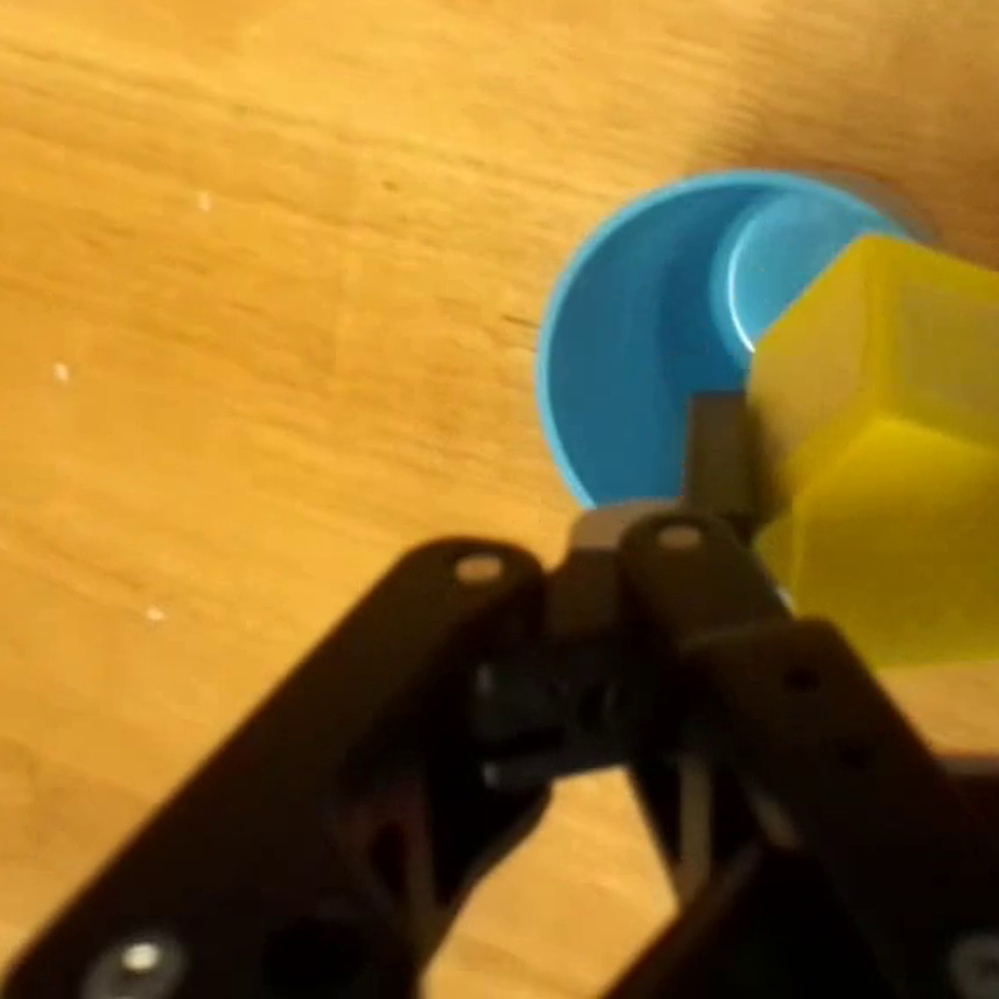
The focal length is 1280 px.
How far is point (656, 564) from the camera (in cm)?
12.0
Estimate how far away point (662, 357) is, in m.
0.276
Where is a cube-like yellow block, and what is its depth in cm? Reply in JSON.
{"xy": [926, 433], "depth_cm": 13.6}
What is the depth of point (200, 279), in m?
0.339
